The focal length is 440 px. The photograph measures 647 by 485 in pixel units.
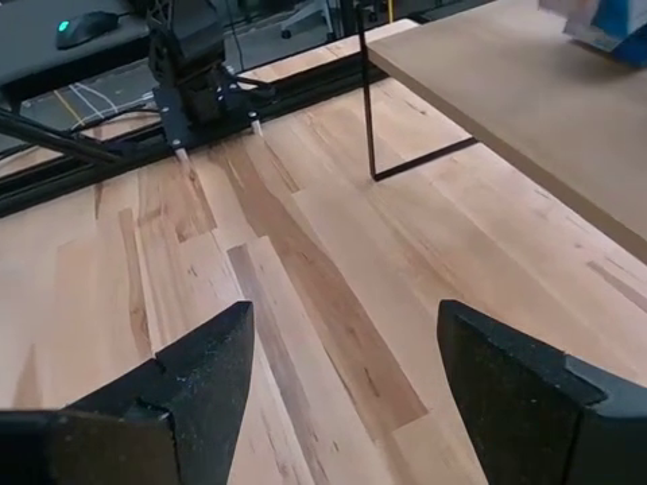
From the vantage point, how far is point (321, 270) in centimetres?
40.7

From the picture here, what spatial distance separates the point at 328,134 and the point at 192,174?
0.185m

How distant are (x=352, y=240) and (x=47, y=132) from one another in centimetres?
40.2

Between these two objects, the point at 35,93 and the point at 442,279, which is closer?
the point at 442,279

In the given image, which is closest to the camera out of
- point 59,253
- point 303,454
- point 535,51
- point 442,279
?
point 303,454

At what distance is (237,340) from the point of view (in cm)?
8.5

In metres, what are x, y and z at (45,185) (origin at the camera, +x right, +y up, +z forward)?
(-0.371, 0.076, 0.567)

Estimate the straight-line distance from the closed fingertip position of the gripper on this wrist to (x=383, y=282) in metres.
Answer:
0.281

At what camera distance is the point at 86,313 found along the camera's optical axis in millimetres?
412

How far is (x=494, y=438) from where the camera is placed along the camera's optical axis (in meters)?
0.081

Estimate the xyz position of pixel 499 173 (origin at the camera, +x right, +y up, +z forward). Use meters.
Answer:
(0.186, 0.074, 0.468)

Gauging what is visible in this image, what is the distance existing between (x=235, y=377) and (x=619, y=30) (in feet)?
1.054

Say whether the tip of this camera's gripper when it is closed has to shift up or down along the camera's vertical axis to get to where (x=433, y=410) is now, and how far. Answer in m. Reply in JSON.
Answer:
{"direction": "down", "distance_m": 0.096}

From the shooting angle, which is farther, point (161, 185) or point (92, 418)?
point (161, 185)

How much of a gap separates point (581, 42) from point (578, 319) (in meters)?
0.205

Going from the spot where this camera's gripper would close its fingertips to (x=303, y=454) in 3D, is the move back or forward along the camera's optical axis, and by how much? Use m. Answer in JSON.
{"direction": "forward", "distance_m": 0.181}

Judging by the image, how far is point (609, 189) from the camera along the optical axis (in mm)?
214

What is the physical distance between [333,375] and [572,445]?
0.915ft

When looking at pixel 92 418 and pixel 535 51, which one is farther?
pixel 535 51

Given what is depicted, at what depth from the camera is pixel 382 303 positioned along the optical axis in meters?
0.369

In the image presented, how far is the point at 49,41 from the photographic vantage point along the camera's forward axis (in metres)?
0.878

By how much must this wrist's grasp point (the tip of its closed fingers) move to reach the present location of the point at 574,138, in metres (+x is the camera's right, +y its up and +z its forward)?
(0.133, 0.077, 0.137)

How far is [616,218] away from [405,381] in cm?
17.7

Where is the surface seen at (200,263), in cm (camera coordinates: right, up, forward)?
(-12.5, -2.1, 43.8)

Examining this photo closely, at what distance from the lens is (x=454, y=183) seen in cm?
46.6

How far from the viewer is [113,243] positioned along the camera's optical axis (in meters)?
0.483

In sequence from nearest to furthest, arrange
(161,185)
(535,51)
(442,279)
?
1. (535,51)
2. (442,279)
3. (161,185)
